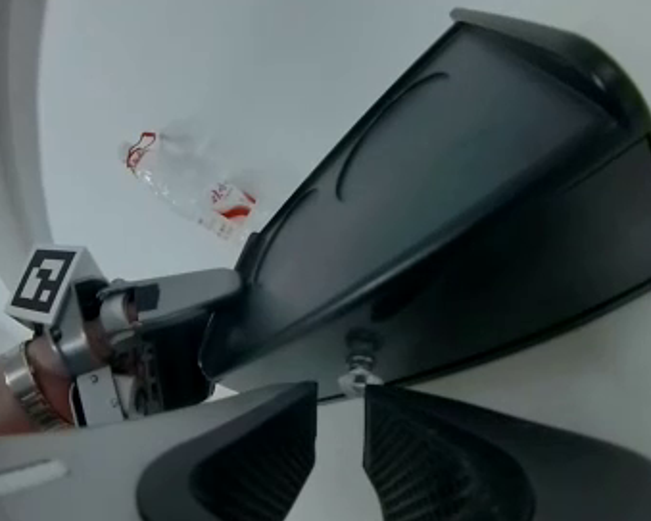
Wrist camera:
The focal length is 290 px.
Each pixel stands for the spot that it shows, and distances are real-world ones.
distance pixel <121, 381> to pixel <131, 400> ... 15mm.
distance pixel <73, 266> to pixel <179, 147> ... 334mm.
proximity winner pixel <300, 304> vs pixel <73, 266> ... Pixel <300, 304>.
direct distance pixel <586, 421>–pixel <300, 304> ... 125mm.
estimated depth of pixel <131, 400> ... 169mm.
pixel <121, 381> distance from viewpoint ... 171mm.
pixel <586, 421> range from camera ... 75mm.
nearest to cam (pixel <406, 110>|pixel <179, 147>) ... Pixel <406, 110>.
